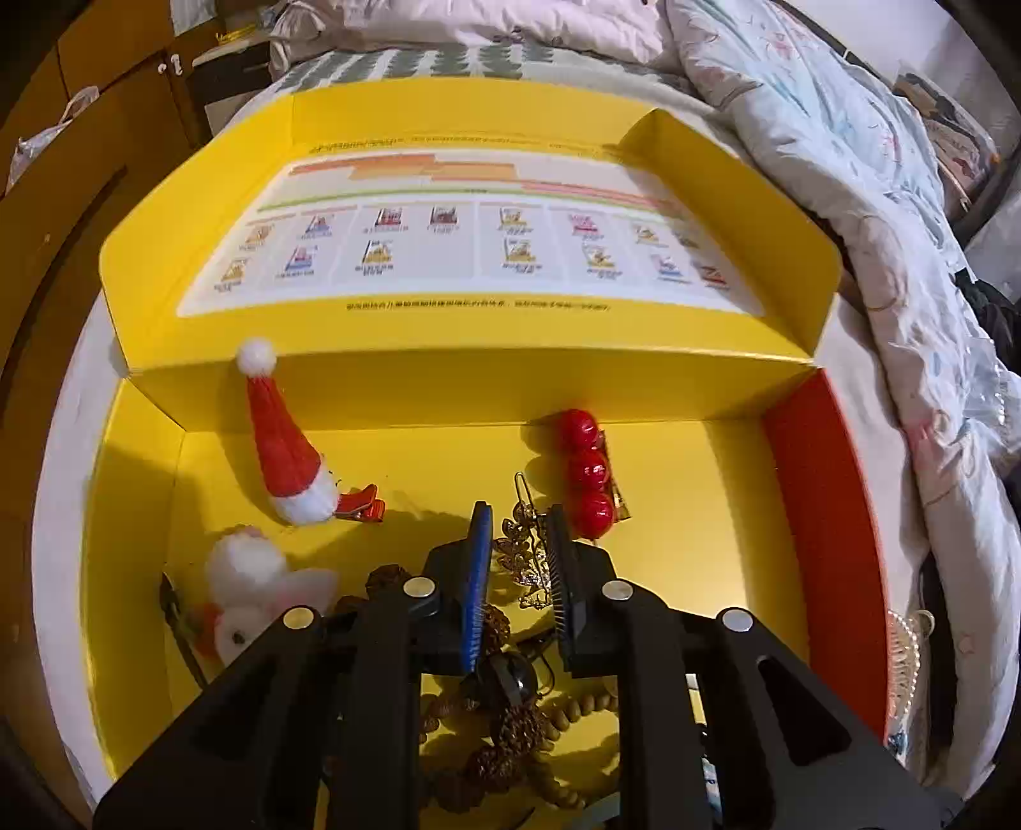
(1) With the wrist camera held in place, toward which side should the Santa-hat clip at (291, 447) be moved to centre it horizontally in the image?
Solution: right
(2) For reaching the white rabbit clip at (249, 588), does the Santa-hat clip at (291, 447) go up or down in the picture?
Solution: down
(3) To put the gold filigree hair clip at (524, 562) where the white rabbit clip at (249, 588) is, should it go right or left in the photo?
Solution: left
(4) Quick one: the red-bead clip at (588, 473) narrower than 0.9 cm? (Y/N)
Solution: N
(5) Toward the box lid: must the open yellow box at (702, 486) shift left or right in the frame?
Solution: left
